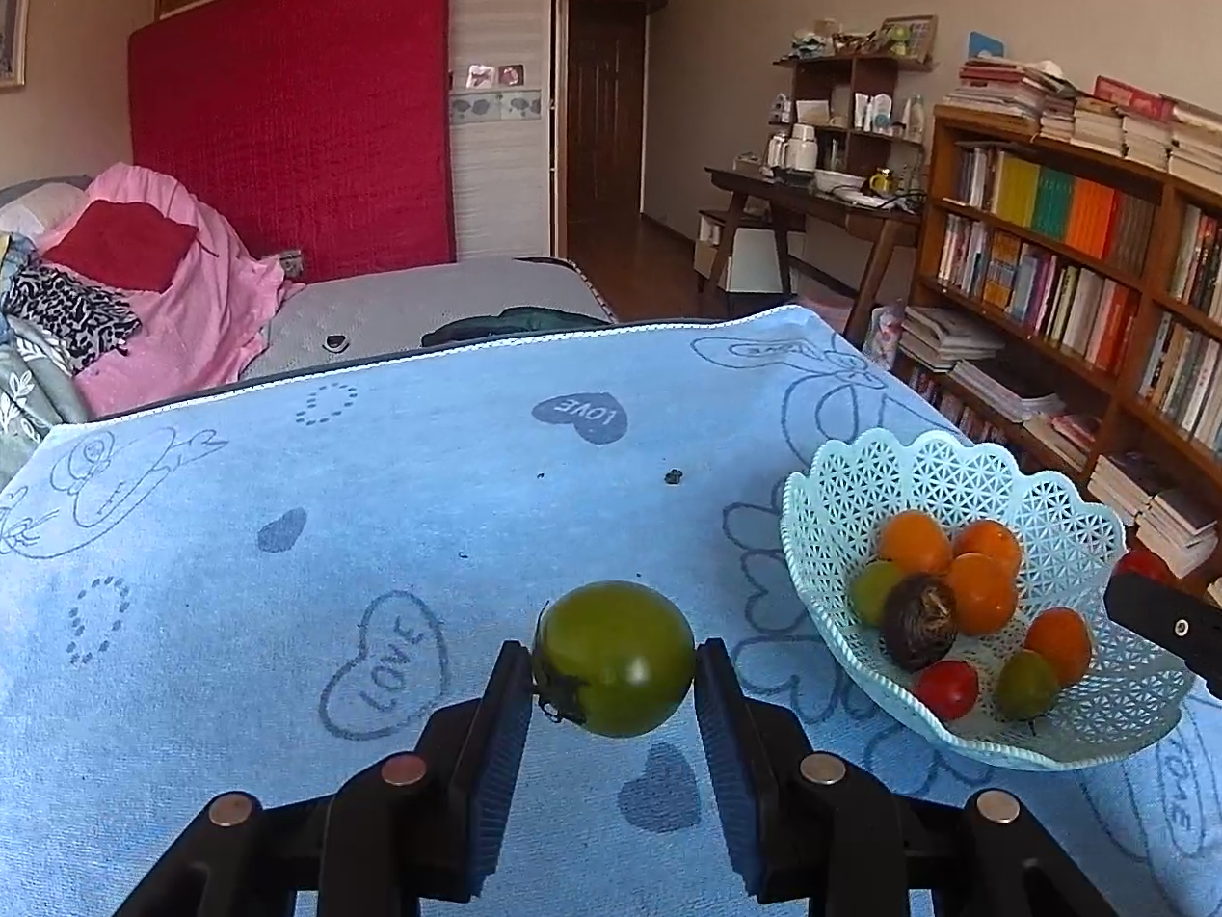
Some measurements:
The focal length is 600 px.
**Taking the green tomato located at x=610, y=645 as reference, does the dark brown round fruit located at x=920, y=606 lie to the right or left of it in the picture?**
right

**Taking the green tomato located at x=610, y=645 as the fixed target, in which direction, right or left, must the red tomato located at x=947, y=688 travel within the frame?**
left

**Is the dark brown round fruit located at x=920, y=606 at a larger or smaller distance from the camera than the green tomato located at x=610, y=645? Say farther or closer.**
farther

